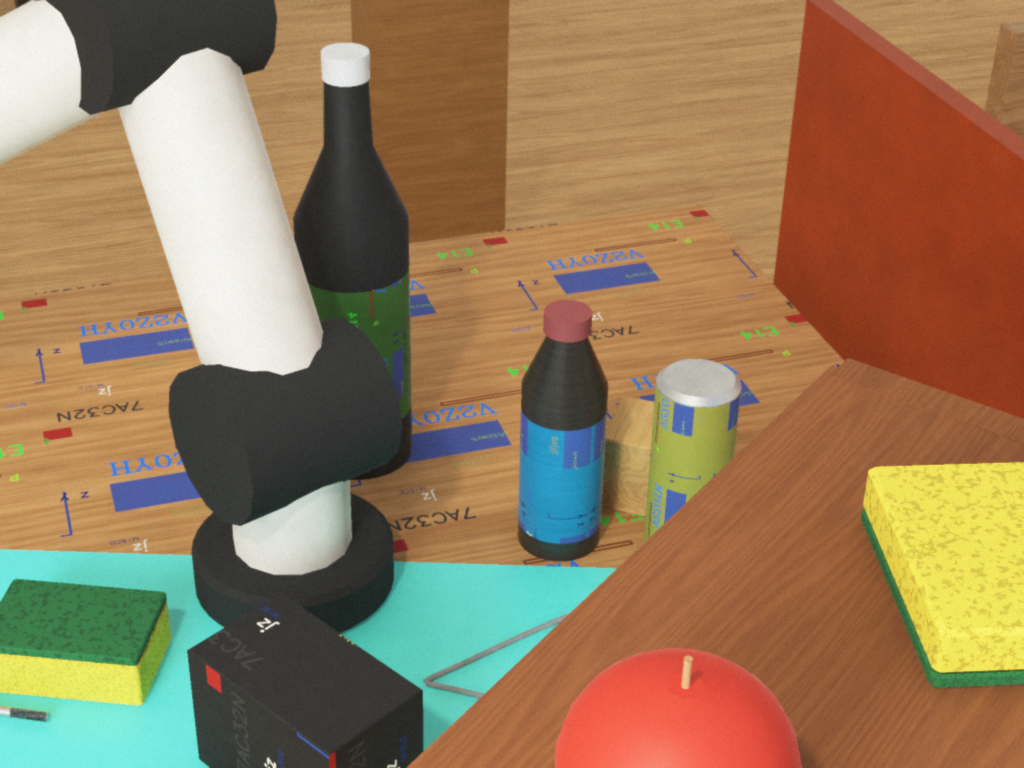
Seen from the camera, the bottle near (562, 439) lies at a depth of 106.2 centimeters.
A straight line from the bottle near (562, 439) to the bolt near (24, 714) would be 35.9 centimeters long.
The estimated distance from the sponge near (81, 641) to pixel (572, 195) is 229.0 centimeters.
